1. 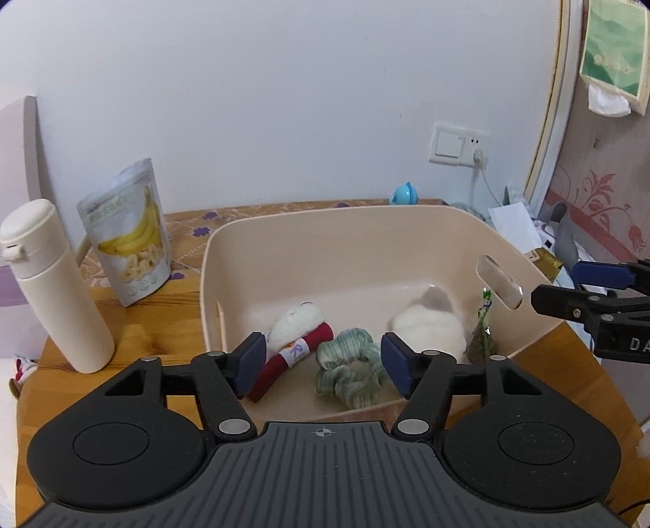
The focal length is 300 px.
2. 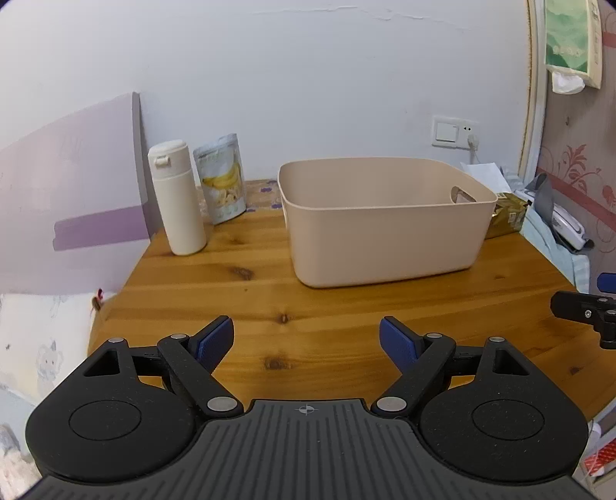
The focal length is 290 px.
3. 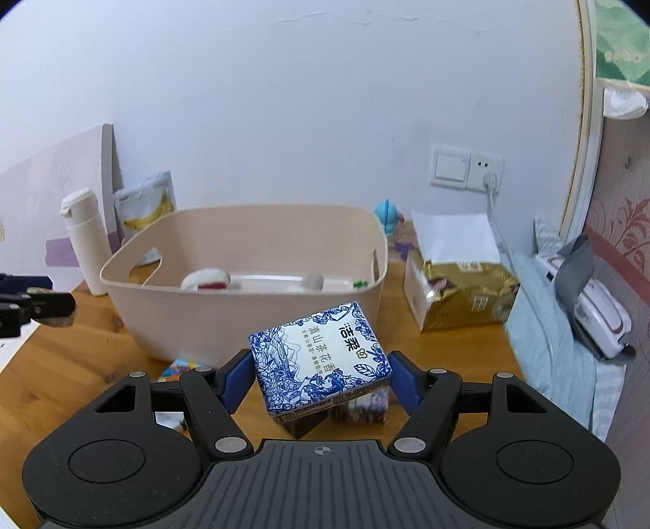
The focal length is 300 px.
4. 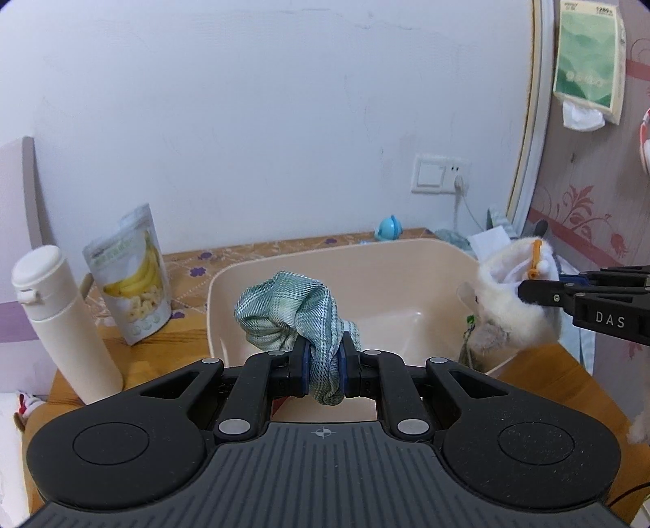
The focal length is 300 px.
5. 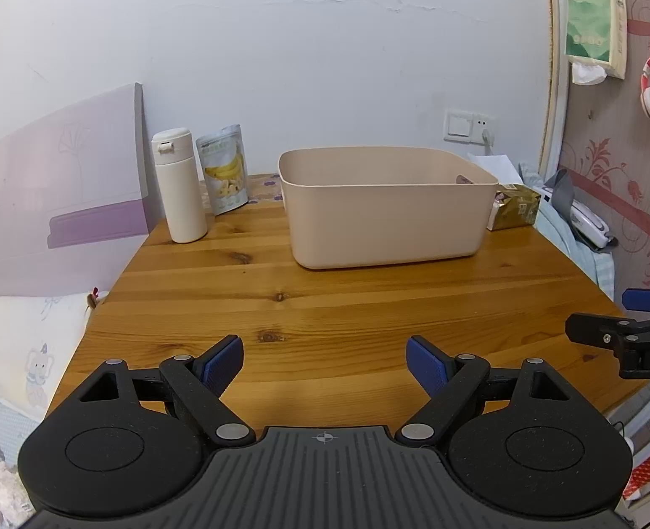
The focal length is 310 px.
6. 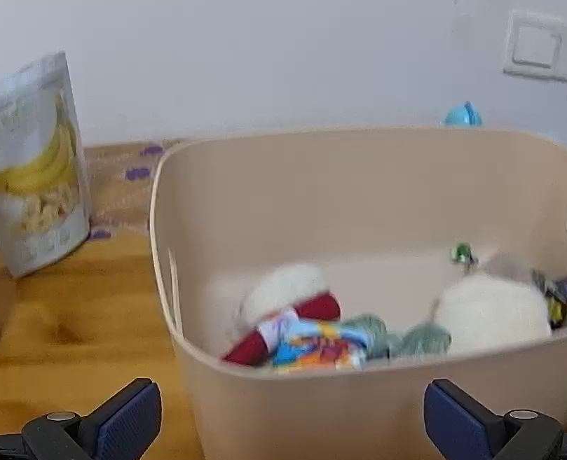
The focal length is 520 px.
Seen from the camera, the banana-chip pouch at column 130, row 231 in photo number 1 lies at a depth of 11.8in.
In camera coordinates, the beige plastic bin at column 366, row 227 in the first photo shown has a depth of 12.7in.
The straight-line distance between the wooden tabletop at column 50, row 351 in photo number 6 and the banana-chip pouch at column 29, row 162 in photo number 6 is 5.7in.
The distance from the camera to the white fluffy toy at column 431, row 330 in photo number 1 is 10.5in.
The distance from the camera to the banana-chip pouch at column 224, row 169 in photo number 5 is 21.2in.
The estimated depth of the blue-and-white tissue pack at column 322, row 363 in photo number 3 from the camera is 4.9in.
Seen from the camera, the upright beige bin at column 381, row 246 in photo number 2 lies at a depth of 12.6in.
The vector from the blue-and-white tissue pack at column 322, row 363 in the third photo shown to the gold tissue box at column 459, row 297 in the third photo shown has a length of 10.1in.
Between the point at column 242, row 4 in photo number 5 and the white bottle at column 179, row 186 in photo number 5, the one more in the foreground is the white bottle at column 179, row 186 in photo number 5.
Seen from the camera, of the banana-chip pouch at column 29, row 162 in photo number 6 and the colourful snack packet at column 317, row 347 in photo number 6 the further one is the banana-chip pouch.
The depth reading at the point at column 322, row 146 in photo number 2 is 27.7in.
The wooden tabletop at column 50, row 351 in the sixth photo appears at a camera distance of 12.7in.
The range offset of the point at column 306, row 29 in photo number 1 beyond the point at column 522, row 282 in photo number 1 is 4.6in.
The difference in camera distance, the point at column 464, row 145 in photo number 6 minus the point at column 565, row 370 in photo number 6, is 6.4in.
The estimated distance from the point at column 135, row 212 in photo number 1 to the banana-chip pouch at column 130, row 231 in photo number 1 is 0.9in.
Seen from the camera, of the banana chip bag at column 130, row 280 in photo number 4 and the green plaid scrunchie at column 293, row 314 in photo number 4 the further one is the banana chip bag.
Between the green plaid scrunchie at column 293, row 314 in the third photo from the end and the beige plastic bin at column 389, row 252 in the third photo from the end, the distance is 10.1in.
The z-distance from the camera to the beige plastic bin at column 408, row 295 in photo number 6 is 14.9in.
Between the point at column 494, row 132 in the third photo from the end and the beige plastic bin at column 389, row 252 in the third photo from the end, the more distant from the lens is the point at column 494, row 132 in the third photo from the end.
